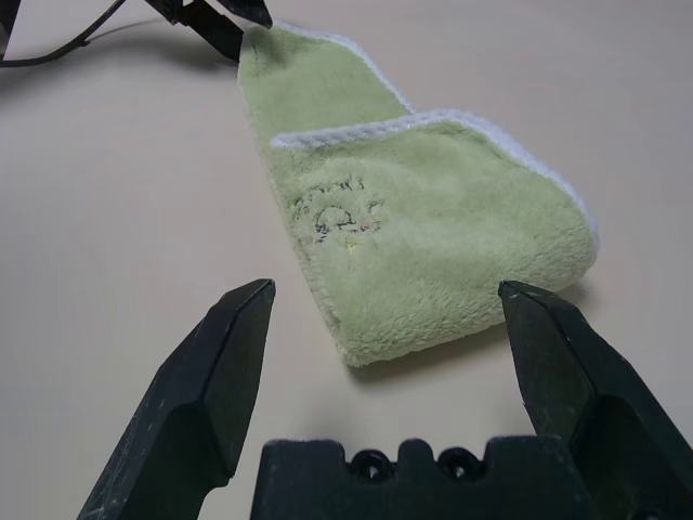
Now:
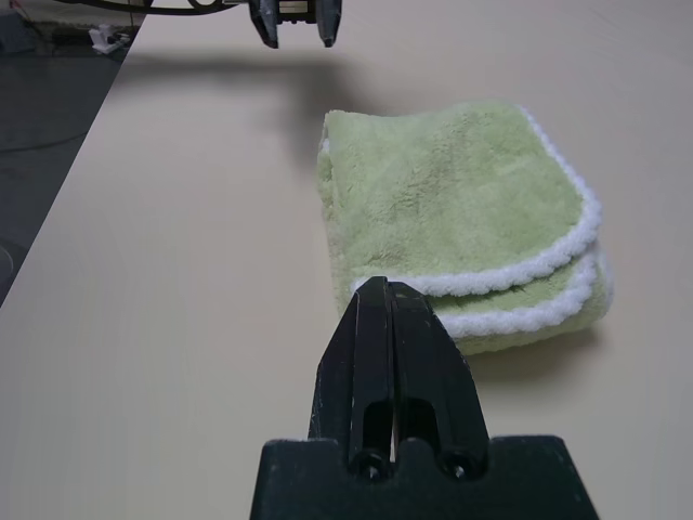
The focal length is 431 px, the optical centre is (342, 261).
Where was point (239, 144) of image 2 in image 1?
[151, 130]
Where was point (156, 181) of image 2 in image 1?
[71, 177]
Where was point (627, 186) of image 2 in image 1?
[516, 109]
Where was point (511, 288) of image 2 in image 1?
moved
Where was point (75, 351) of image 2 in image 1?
[24, 345]
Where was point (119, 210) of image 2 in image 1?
[38, 210]
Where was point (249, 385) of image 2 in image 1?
hidden
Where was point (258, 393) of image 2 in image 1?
hidden
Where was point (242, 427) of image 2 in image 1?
hidden
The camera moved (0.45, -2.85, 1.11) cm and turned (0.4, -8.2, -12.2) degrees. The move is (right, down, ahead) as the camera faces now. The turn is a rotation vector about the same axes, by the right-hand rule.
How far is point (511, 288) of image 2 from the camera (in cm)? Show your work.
In image 1: it moved, so can't triangulate
Depth by eye ~ 18.9 cm
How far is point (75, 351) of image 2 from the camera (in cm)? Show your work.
In image 1: (24, 345)
Lens distortion: small
With the camera's turn undone = (24, 345) rotated by (-0.4, 8.2, 12.2) degrees = (101, 284)
Parallax in y = 284 - 351 = -67 px
Pixels from centre = 284 - 261 = 23 px
Depth = (focal length * move down - pixels from centre * move ahead) / parallax = (431 * (-2.85) - 23 * 1.11) / (-67) = (-1228.35 - 25.53) / (-67) = -1253.88 / (-67) = 18.7 cm
